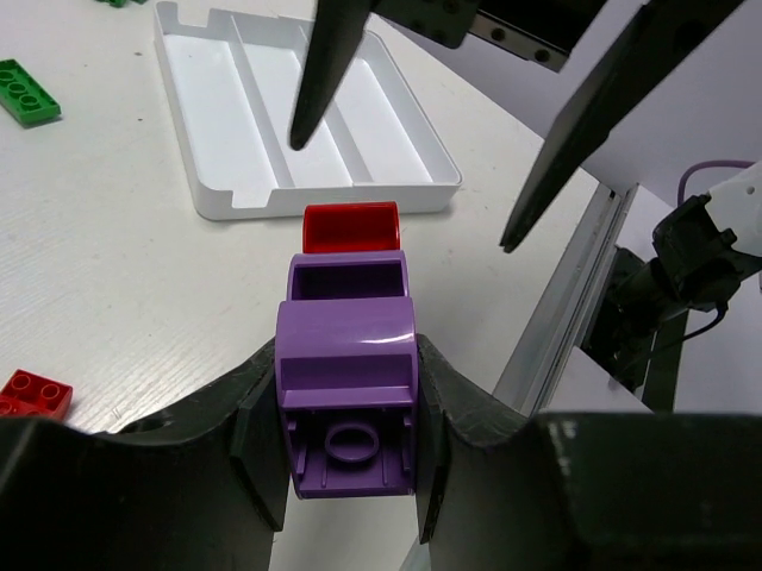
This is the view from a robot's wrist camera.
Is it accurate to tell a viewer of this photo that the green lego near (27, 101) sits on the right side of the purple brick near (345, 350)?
No
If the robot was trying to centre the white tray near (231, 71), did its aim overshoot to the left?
No
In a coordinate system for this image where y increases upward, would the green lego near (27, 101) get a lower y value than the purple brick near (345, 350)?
No
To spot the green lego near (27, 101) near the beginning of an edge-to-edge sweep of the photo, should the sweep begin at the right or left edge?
Left
